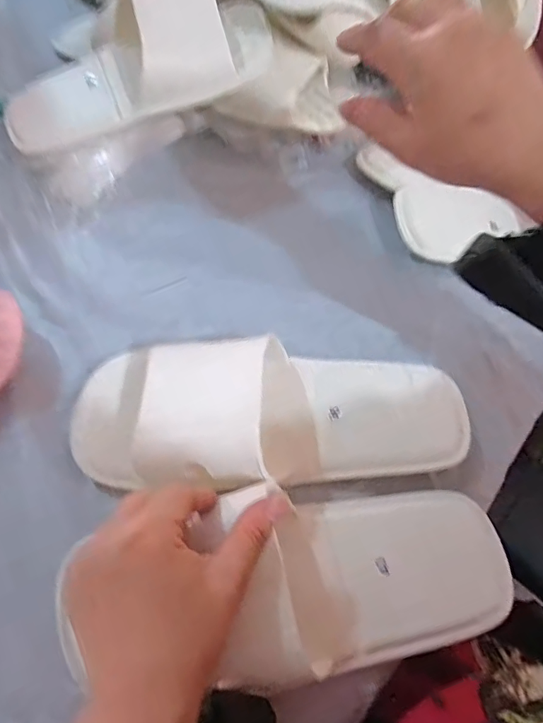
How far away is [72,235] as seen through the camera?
0.43m

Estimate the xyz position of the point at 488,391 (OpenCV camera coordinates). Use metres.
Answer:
(0.170, 0.024, 0.386)

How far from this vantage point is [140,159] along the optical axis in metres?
0.47

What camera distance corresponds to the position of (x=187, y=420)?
31.7 cm

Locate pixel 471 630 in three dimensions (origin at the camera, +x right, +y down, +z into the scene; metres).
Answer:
(0.124, 0.168, 0.296)

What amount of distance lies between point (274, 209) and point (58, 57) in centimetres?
32.0

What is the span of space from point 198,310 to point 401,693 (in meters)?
0.32

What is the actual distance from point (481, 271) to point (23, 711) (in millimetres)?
381

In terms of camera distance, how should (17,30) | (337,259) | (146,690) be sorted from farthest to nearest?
1. (17,30)
2. (337,259)
3. (146,690)

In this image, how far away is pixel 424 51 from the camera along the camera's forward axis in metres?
0.27

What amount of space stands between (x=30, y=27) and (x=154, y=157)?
0.858 feet

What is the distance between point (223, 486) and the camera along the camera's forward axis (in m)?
0.29

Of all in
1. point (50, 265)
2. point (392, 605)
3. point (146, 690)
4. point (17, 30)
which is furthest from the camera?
point (17, 30)

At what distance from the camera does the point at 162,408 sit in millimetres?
316

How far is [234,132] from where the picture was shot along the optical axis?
1.629ft

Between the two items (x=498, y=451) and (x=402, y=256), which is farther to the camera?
(x=402, y=256)

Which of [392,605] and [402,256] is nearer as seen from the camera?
[392,605]

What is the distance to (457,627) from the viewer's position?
29.5 centimetres

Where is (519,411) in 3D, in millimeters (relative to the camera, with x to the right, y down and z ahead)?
(193, 40, 385)

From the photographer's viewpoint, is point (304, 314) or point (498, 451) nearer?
point (498, 451)

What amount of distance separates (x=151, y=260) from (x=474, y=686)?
1.272ft

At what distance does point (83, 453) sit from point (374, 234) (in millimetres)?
320

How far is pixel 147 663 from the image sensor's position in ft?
0.66
